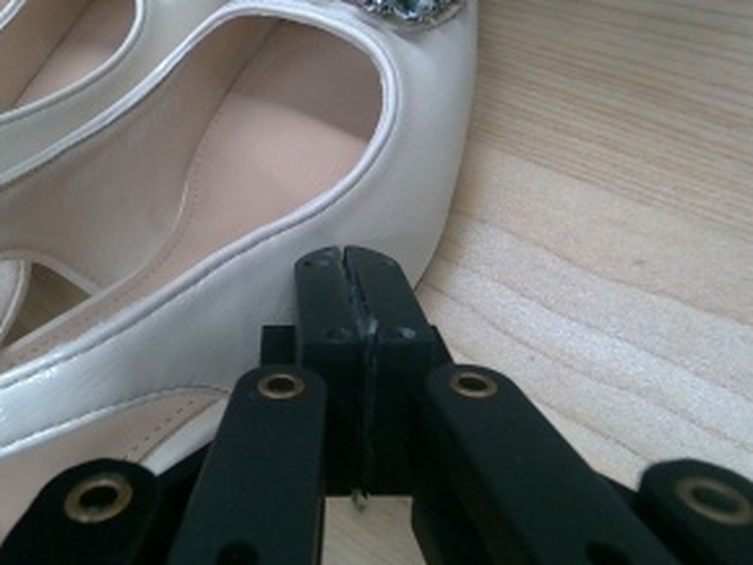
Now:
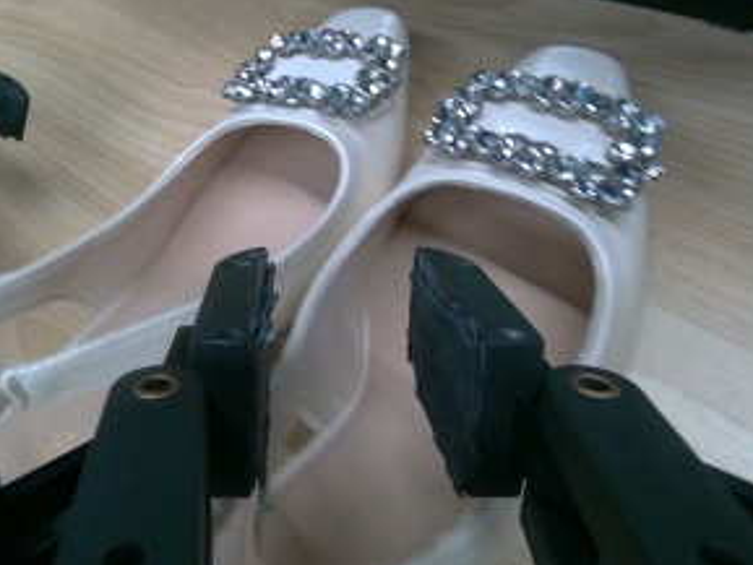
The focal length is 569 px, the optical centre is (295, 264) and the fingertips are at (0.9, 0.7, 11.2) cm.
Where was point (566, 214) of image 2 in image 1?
[356, 33]
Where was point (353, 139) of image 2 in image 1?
out of view
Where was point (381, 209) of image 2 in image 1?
[181, 50]
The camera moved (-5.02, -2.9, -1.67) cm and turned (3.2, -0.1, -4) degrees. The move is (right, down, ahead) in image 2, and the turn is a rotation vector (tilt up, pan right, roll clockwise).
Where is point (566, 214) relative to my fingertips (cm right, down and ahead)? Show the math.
Match in image 1: (356, 33)
Lens distortion: small
With the camera's turn undone = (356, 33) rotated by (-3.2, 0.1, 4) degrees = (370, 74)
Shift in x = 370 − 566 = -196 px
Pixels from centre = 370 − 295 = 75 px
Depth = (focal length × move right − pixels from centre × move ahead) ÷ shift = (569 × (-5.02) − 75 × (-1.67)) ÷ (-196) = (-2856.38 − (-125.25)) ÷ (-196) = -2731.13 ÷ (-196) = 13.9 cm
Right of the camera = (x − centre x) × depth ÷ focal length = (566 − 295) × 13.9 ÷ 569 = 6.6 cm
Down from the camera = (y − centre y) × depth ÷ focal length = (214 − 264) × 13.9 ÷ 569 = -1.2 cm
From the fingertips = (right, down, depth) − fingertips = (6.6, -1.2, 13.9) − (0.9, 0.7, 11.2) = (5.7, -1.9, 2.7) cm
Between the fingers? no
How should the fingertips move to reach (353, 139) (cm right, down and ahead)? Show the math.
Match in image 1: out of view, so can't triangulate
Depth ≈ 16.7 cm
Right of the camera = (x − centre x) × depth ÷ focal length = (353 − 295) × 16.7 ÷ 569 = 1.7 cm
Down from the camera = (y − centre y) × depth ÷ focal length = (139 − 264) × 16.7 ÷ 569 = -3.7 cm
From the fingertips = (right, down, depth) − fingertips = (1.7, -3.7, 16.7) − (0.9, 0.7, 11.2) = (0.8, -4.4, 5.5) cm
Between the fingers? no
